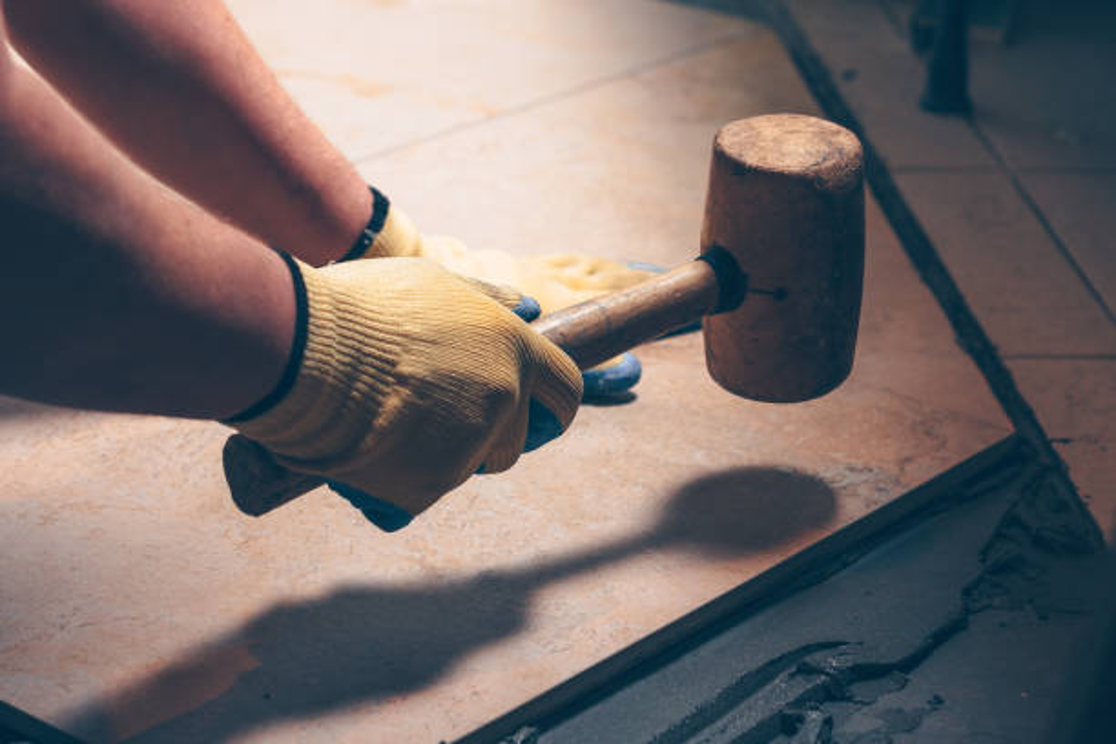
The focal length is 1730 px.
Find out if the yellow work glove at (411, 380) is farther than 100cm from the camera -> nope
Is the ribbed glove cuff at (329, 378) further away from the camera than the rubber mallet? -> nope
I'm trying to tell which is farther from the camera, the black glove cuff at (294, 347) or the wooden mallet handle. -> the wooden mallet handle
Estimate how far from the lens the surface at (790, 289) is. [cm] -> 85.6cm
